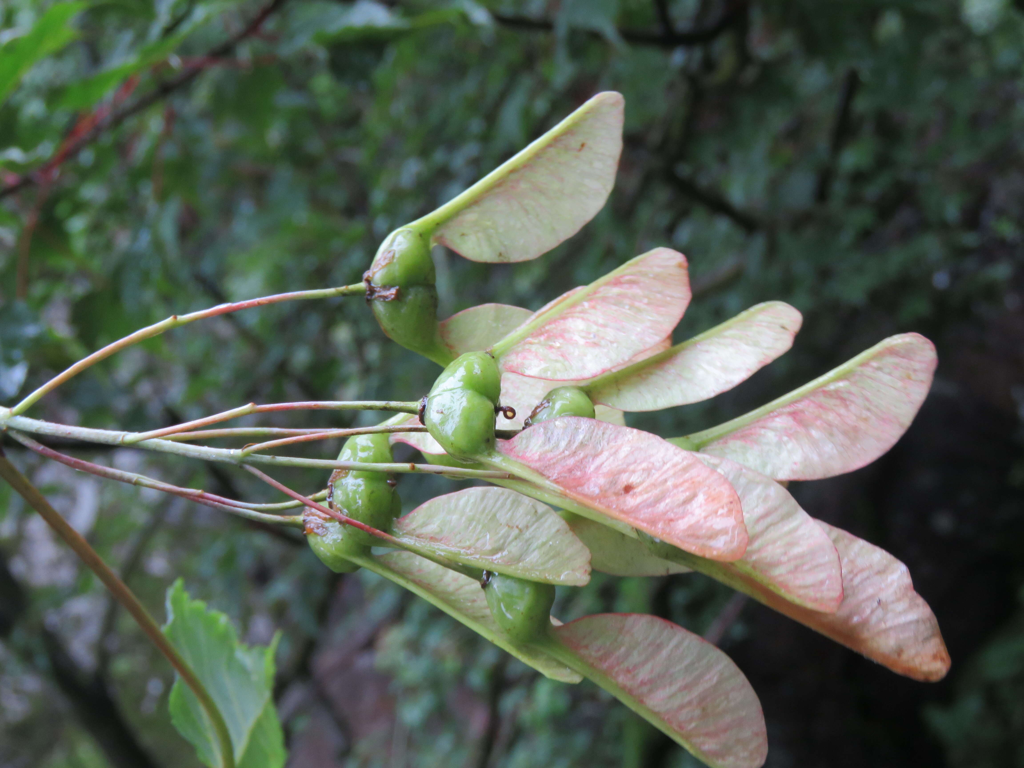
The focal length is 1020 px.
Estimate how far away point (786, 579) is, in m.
0.100
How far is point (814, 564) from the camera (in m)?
0.100
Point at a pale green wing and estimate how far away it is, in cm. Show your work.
Location: (831, 416)
Endpoints: (681, 447), (933, 371)
Size in pixels = √((933 - 681)² + (447 - 371)²) = 263 px
Actual size ≈ 3.1 cm
Distance from the camera = focal length · actual size / size in pixels = 1020 · 3.1 / 263 = 12.0 cm
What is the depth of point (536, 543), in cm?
10.9
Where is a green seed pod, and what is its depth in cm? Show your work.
Location: (407, 294)
Endpoints: (392, 233), (422, 354)
Size in pixels = √((422 - 392)² + (354 - 233)²) = 125 px
Actual size ≈ 1.5 cm
Distance from the camera = focal length · actual size / size in pixels = 1020 · 1.5 / 125 = 12.2 cm
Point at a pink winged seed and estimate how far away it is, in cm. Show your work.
Location: (637, 481)
Endpoints: (500, 440), (745, 533)
Size in pixels = √((745 - 500)² + (533 - 440)²) = 262 px
Actual size ≈ 2.6 cm
Distance from the camera = focal length · actual size / size in pixels = 1020 · 2.6 / 262 = 10.1 cm
